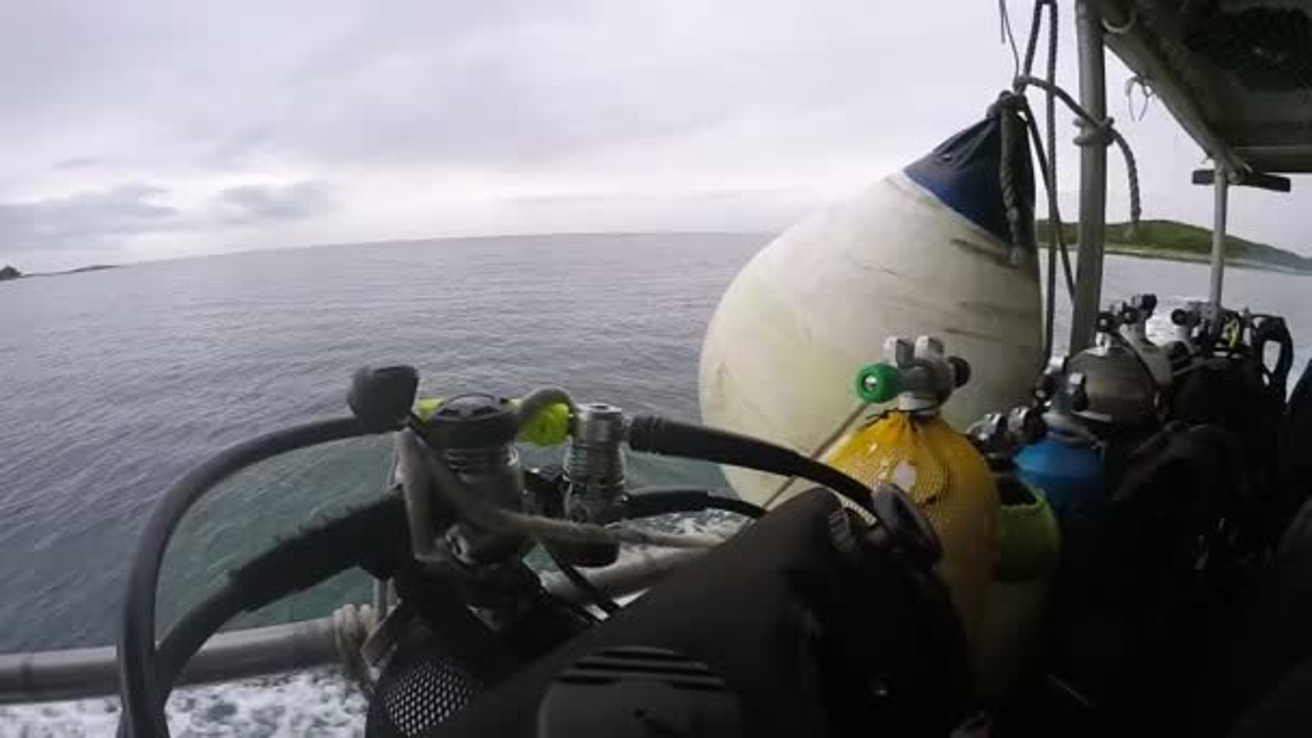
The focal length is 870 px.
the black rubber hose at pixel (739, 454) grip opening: 0.9 inches
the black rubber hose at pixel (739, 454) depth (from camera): 27.1 inches
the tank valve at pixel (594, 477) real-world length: 4.8 inches
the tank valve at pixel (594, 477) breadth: 1.6 inches
